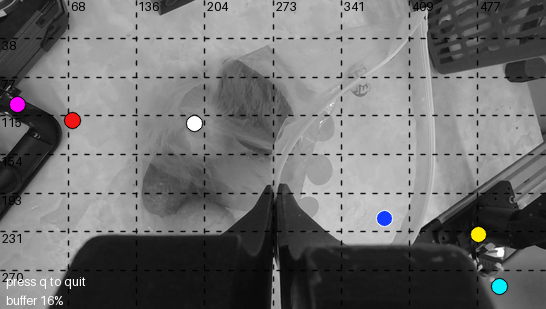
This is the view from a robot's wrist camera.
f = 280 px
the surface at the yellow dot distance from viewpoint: 46.1 cm
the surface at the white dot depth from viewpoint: 25.0 cm
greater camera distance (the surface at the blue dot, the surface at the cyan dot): the surface at the cyan dot
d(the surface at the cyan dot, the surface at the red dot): 71.3 cm
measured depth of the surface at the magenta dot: 23.9 cm
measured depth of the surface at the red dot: 28.5 cm
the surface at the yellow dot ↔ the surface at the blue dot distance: 18.2 cm
